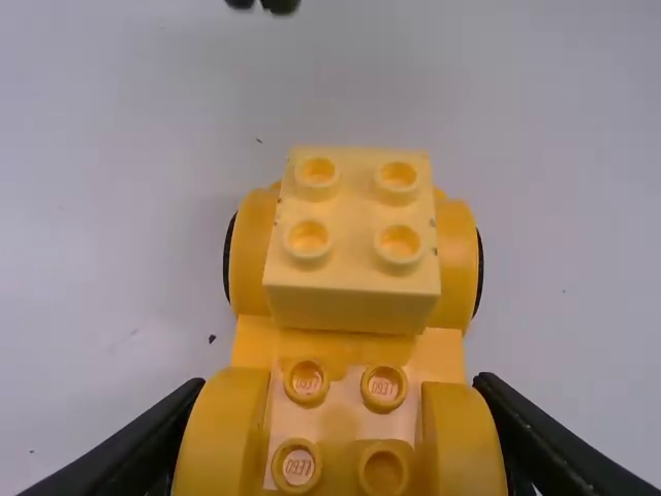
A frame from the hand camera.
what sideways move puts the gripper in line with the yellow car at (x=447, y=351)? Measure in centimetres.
Around 2.3 centimetres to the right.
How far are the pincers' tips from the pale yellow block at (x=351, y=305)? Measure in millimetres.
The pale yellow block at (x=351, y=305) is 30 millimetres away.
